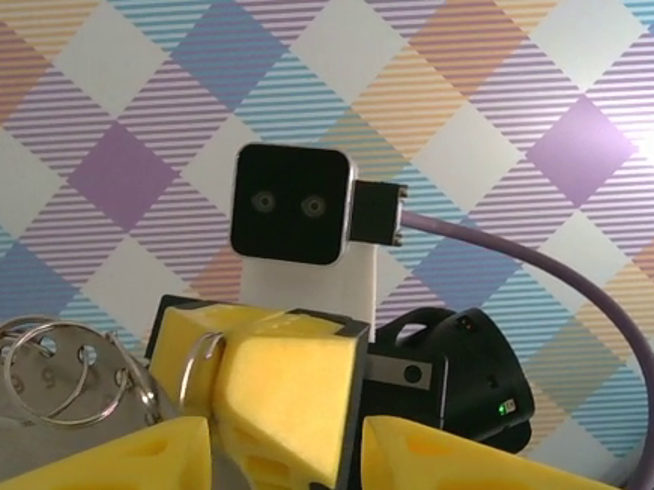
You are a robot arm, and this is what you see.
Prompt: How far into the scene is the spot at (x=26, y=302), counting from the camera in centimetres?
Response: 64.4 centimeters.

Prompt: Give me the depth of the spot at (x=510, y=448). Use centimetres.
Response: 28.6 centimeters.

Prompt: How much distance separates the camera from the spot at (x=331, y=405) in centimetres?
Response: 13.2 centimeters.

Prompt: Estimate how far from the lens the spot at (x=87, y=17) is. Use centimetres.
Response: 58.2 centimeters.

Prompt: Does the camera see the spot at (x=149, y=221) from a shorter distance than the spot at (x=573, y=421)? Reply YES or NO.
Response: YES.

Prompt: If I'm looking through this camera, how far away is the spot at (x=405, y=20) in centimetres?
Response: 60.9 centimeters.

